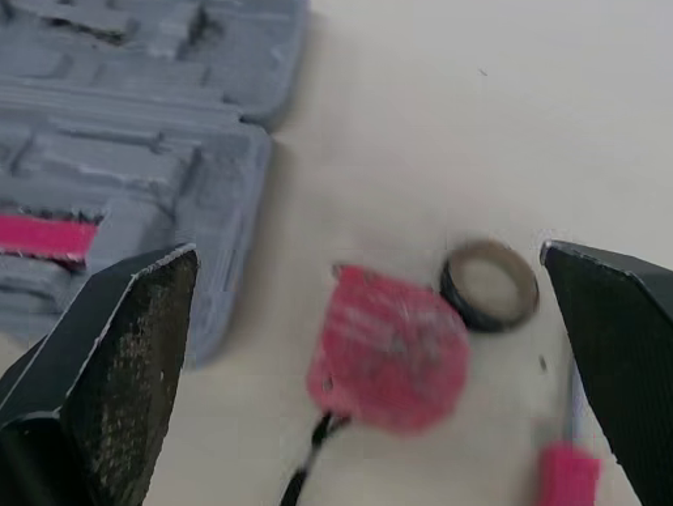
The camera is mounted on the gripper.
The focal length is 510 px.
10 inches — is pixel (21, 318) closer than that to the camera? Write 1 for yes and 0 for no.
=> 1
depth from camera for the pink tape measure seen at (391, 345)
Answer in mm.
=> 198 millimeters.
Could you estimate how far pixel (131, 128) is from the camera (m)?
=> 0.257 meters.
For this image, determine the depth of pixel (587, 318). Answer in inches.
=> 3.4 inches.
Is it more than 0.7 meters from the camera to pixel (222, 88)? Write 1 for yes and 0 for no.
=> 0
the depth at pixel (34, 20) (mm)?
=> 301 millimeters.
